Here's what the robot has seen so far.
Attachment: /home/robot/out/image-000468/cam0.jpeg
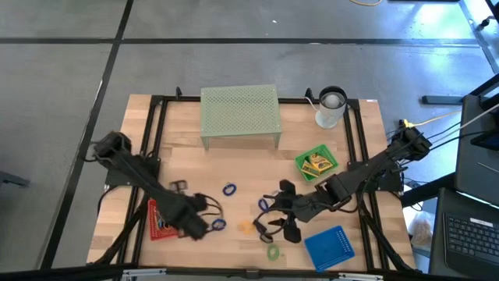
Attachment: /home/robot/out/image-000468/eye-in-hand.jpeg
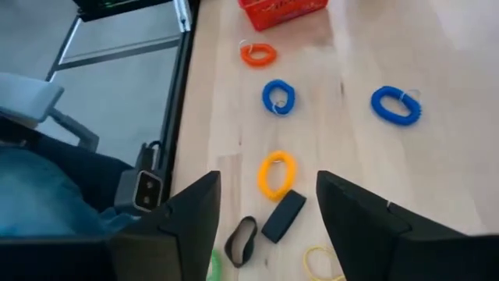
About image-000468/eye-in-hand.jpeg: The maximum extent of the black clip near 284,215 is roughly 5.7 centimeters.
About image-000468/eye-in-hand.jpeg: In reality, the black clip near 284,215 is 2.2 centimeters wide.
